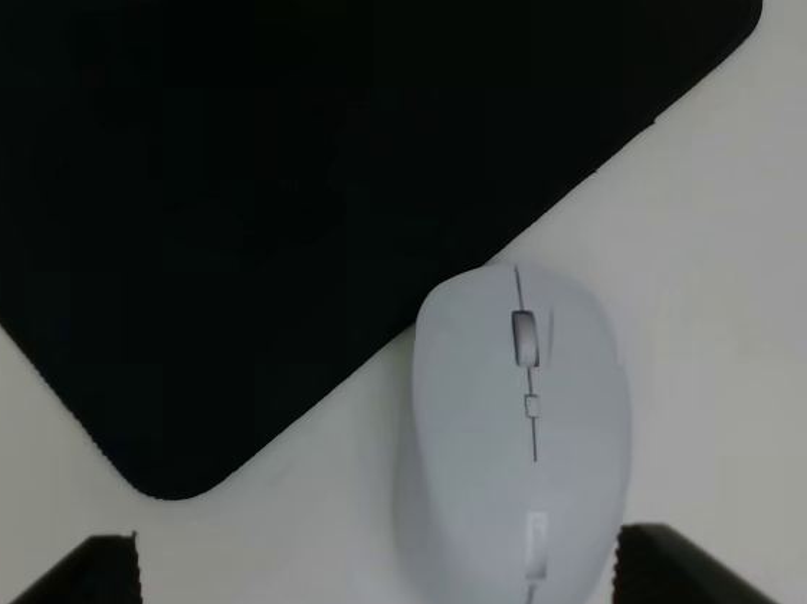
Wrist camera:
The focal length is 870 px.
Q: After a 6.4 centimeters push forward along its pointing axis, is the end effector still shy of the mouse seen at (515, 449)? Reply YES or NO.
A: YES
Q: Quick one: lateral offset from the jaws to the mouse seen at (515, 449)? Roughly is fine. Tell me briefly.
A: 4 centimeters right, more or less.
